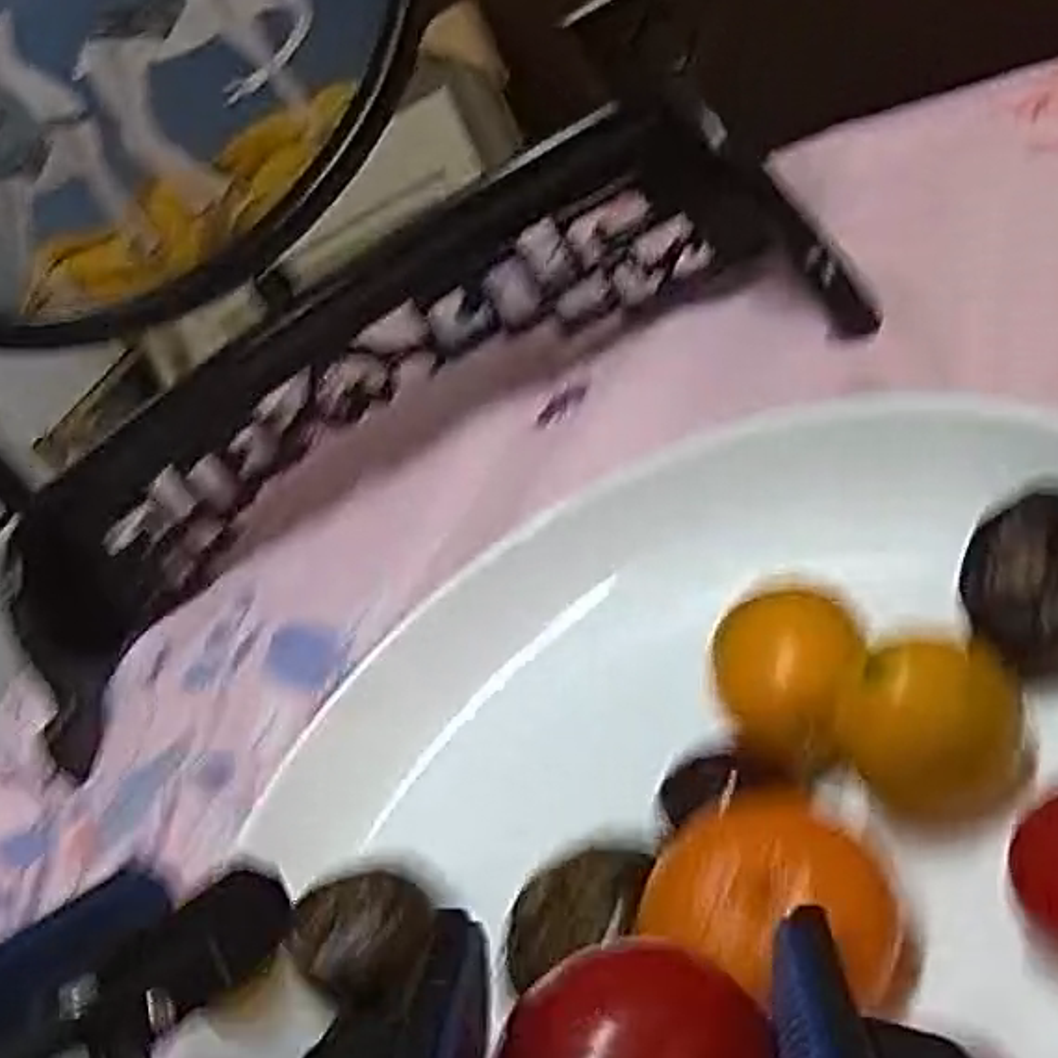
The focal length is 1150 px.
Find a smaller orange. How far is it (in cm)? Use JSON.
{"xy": [793, 645], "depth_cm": 23.1}
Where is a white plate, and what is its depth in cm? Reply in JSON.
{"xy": [524, 711], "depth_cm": 30.5}
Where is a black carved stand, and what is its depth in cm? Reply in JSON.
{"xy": [628, 210], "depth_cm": 42.6}
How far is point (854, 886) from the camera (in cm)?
18.6
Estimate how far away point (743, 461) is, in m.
0.297
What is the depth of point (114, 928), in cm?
20.0
